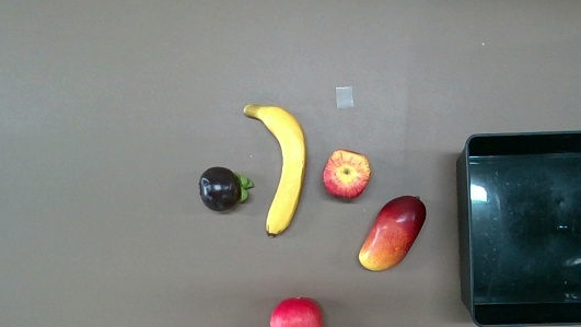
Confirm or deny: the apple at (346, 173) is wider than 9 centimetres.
no
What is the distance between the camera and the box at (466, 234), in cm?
56.3 centimetres
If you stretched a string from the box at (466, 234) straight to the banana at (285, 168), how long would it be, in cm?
26.3 centimetres
